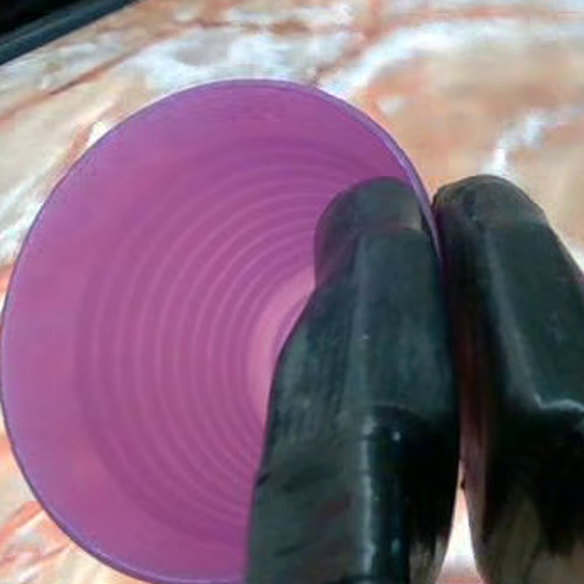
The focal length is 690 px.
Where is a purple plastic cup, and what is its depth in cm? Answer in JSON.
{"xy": [161, 286], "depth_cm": 14.0}
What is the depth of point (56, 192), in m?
0.125
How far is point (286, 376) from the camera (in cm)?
6.4
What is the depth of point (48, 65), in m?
0.590
